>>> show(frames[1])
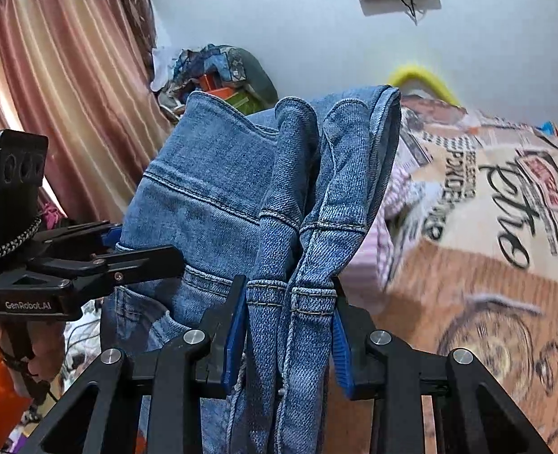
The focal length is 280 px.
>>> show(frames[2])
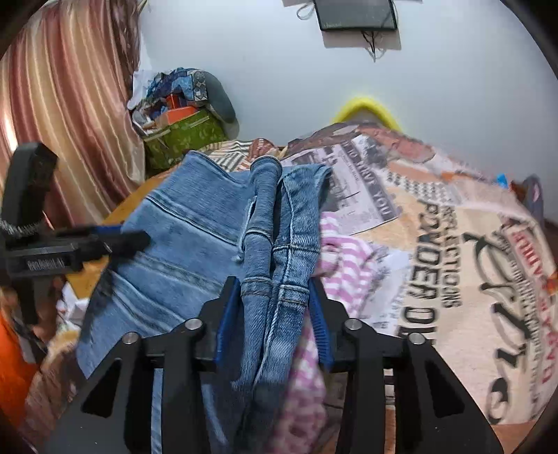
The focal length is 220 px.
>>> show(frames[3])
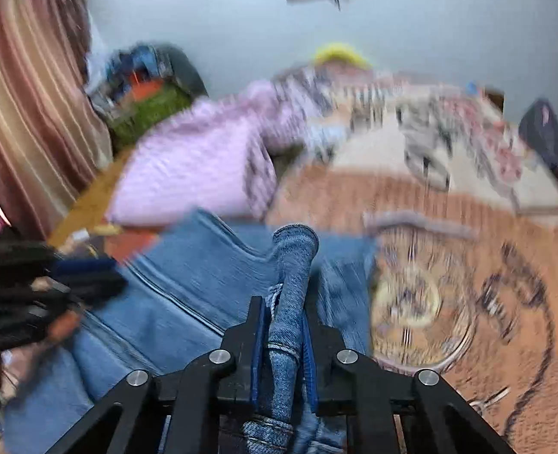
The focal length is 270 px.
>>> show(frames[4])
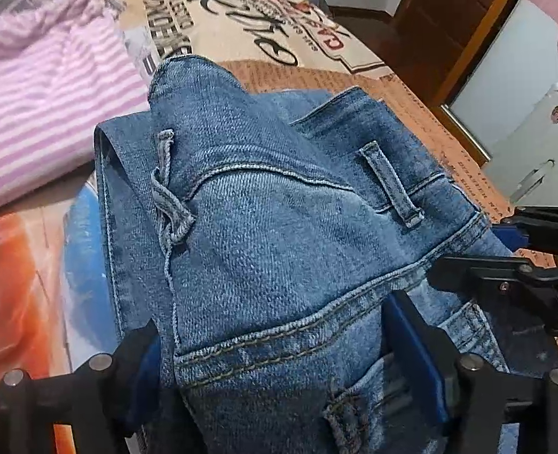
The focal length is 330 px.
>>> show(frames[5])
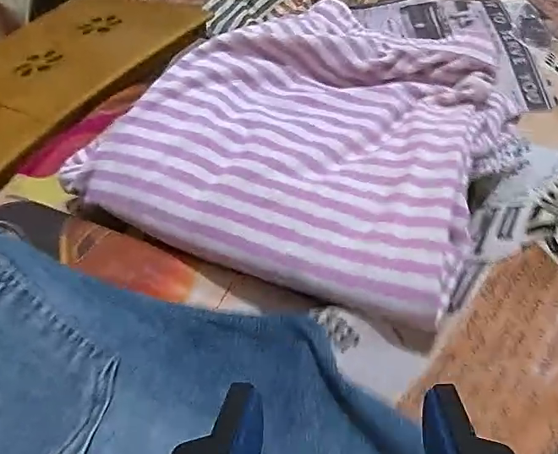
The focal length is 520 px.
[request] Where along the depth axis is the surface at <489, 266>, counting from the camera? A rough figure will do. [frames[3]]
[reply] Around 19 centimeters.
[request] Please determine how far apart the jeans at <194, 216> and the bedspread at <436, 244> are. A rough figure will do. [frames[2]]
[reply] Around 31 centimeters.
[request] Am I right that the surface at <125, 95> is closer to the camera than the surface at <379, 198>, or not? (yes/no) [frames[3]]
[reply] No.
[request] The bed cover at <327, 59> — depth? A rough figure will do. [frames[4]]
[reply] Around 43 centimeters.
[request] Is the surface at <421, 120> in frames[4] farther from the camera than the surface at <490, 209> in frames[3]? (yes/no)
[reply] Yes.
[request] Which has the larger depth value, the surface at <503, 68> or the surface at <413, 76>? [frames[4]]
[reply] The surface at <413, 76>.
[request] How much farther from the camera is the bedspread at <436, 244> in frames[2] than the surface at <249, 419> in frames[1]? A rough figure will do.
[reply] 16 centimeters.
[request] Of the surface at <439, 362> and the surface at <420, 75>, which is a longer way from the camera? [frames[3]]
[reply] The surface at <420, 75>.
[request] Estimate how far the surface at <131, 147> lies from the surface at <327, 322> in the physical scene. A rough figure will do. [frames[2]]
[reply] Around 174 centimeters.
